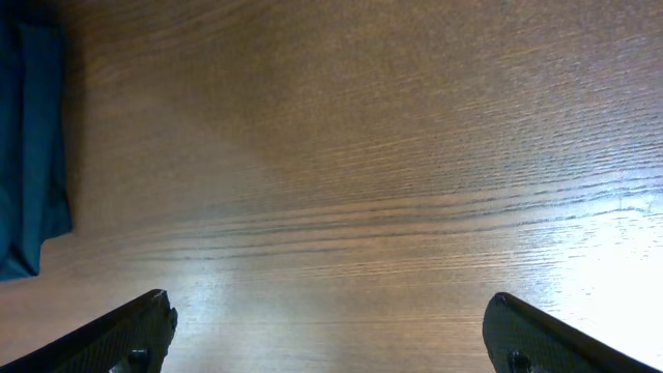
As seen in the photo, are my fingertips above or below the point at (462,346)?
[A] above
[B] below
[A]
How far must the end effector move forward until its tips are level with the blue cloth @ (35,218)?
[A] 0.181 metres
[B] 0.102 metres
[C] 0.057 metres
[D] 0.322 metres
[A]
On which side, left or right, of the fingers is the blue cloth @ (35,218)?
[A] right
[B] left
[B]
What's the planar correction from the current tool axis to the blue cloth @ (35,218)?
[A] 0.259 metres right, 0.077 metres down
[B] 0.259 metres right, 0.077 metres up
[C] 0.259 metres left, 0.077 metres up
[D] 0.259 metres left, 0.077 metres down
[D]
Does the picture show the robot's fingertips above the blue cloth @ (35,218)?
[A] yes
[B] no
[B]
